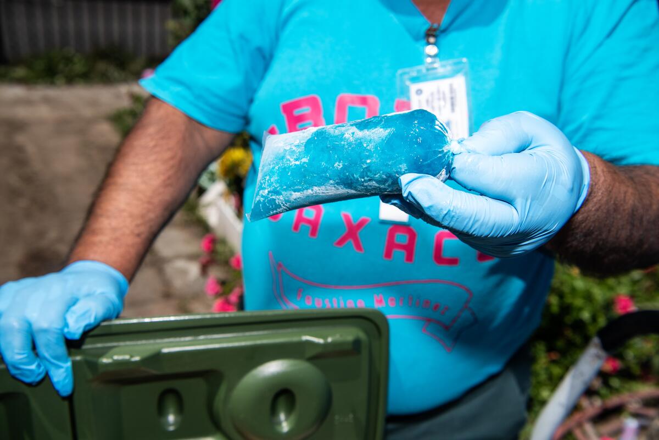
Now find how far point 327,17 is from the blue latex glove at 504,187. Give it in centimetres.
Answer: 26.7
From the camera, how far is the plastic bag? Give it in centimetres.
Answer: 73.2
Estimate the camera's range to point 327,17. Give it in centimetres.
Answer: 88.5
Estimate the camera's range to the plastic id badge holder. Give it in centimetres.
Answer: 85.4
